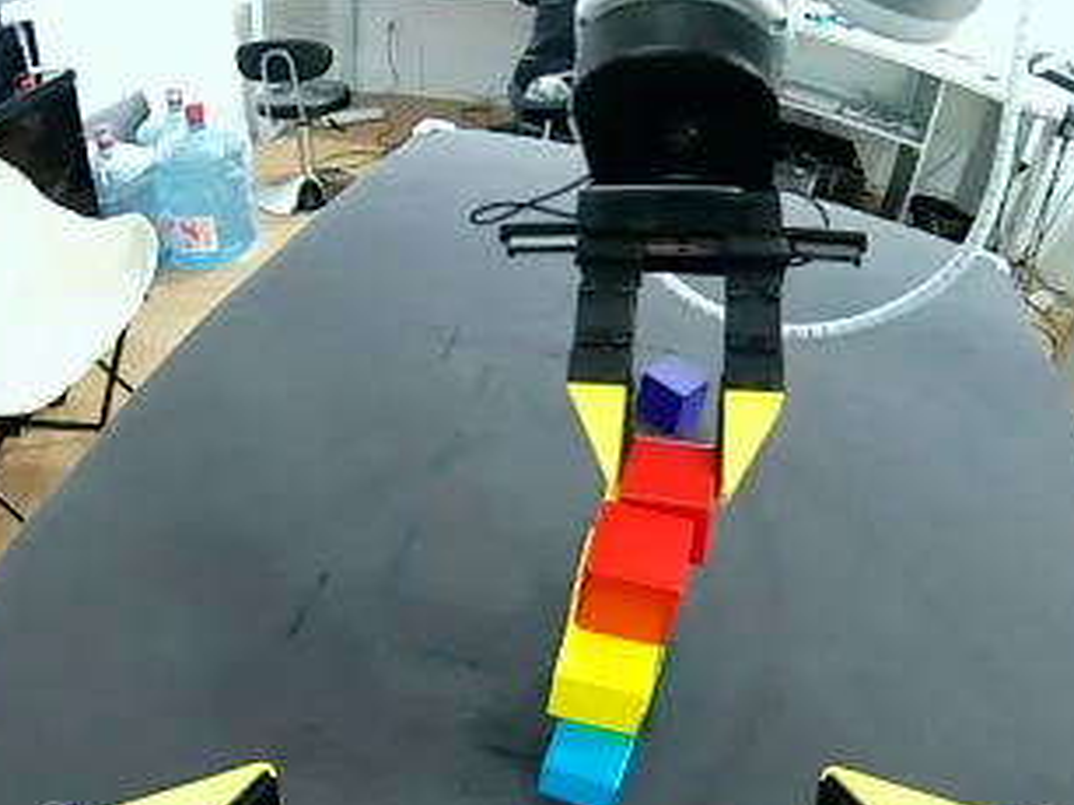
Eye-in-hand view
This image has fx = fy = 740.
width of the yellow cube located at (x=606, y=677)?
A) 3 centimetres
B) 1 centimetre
A)
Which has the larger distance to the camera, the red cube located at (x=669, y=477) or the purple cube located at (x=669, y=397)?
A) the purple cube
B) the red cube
A)
